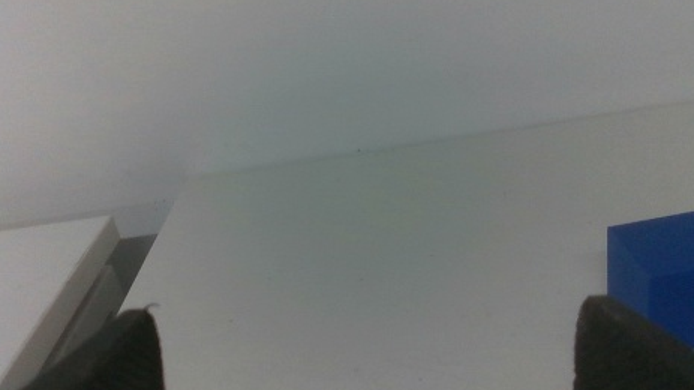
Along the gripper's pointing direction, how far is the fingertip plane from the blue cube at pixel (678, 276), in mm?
Still 190 millimeters.
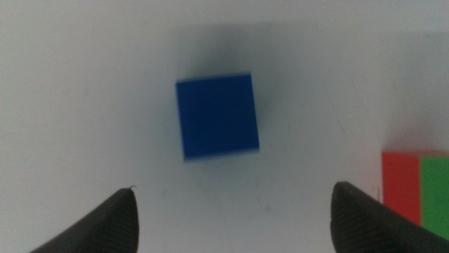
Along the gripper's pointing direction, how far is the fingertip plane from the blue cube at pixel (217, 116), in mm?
Still 90 millimeters.
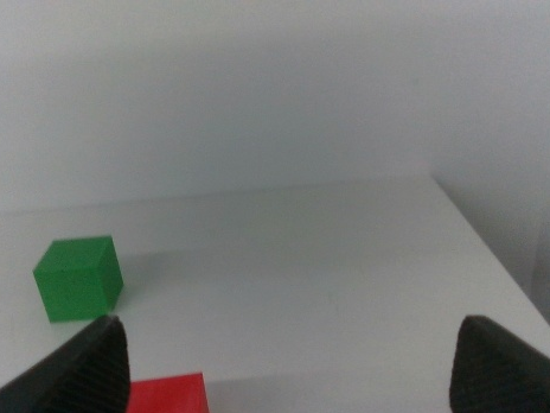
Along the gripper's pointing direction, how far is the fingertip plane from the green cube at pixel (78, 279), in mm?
Still 281 millimeters.
